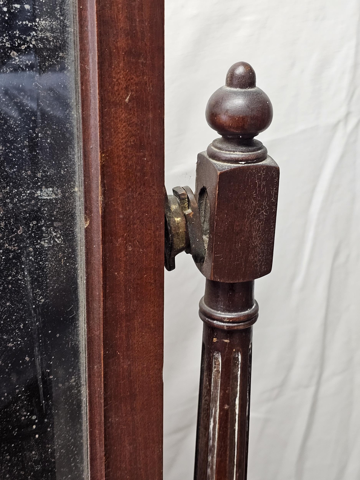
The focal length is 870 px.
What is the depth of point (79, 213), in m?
0.386
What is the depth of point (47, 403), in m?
0.402
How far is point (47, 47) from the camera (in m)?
0.360
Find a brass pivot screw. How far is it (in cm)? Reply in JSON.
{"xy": [183, 227], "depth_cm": 43.3}
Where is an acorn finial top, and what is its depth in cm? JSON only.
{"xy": [239, 105], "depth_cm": 42.0}
